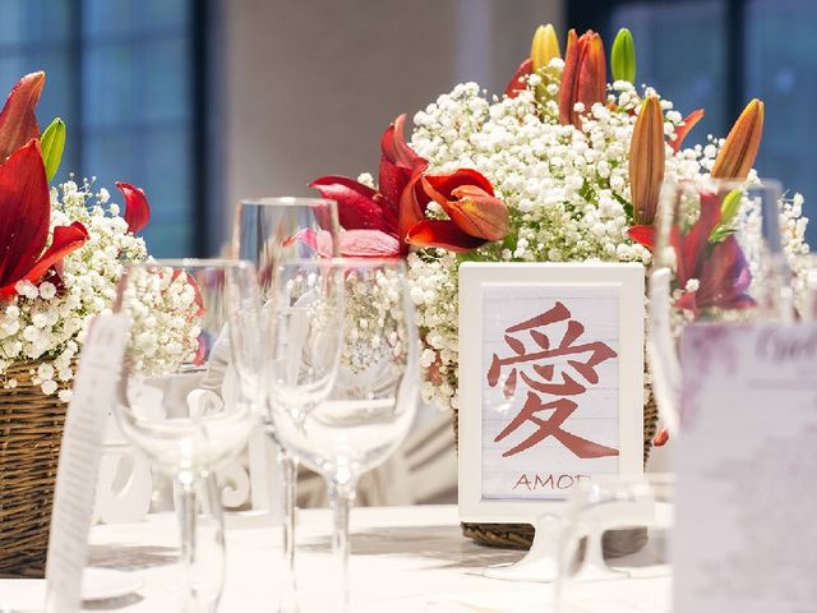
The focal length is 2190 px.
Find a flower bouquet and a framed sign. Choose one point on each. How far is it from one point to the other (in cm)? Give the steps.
Flower bouquet: at (535, 187), depth ≈ 169.7 cm
Framed sign: at (548, 383), depth ≈ 164.5 cm
Offset across the image ≈ 15.0 cm
Depth offset = 169.7 - 164.5 = 5.2 cm
Straight-line distance = √(offset across the image² + depth offset²) = √(15.0² + 5.2²) = 15.9 cm
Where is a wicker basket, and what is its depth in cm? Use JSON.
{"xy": [527, 531], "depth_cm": 173.8}
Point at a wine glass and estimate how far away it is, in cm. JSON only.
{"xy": [711, 270], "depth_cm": 123.2}
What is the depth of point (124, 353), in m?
1.332
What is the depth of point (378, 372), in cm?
136.8
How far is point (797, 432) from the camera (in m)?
1.223
